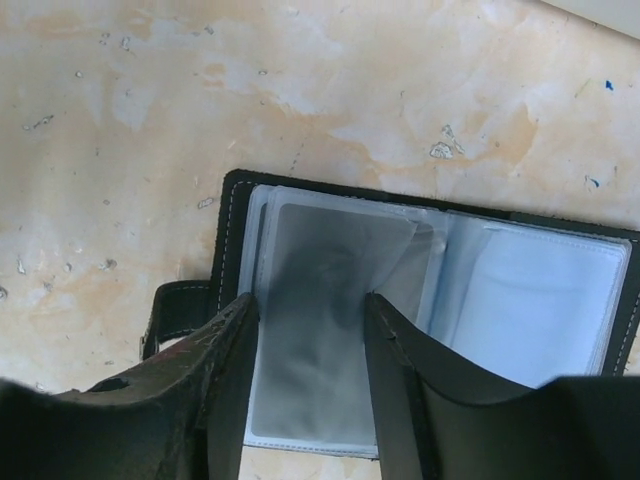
[request] Compute the depth of the spot at (395,164) in camera coordinates. Answer in a sentence.
[reply] Along the camera's viewing axis, the spot at (395,164) is 154 mm out.
[request] What is the distance between the spot at (505,150) and the spot at (218,96), measured point to point? Answer in a sentence.
[reply] The actual distance between the spot at (505,150) and the spot at (218,96) is close to 103 mm.
[request] how far is the spot at (395,164) from the spot at (184,295) in real life
Answer in a sentence.
[reply] In the real scene, the spot at (184,295) and the spot at (395,164) are separated by 88 mm, point to point.
[request] how far away is the spot at (184,295) from the camera in this shot
Answer in a sentence.
[reply] Looking through the camera, the spot at (184,295) is about 155 mm away.
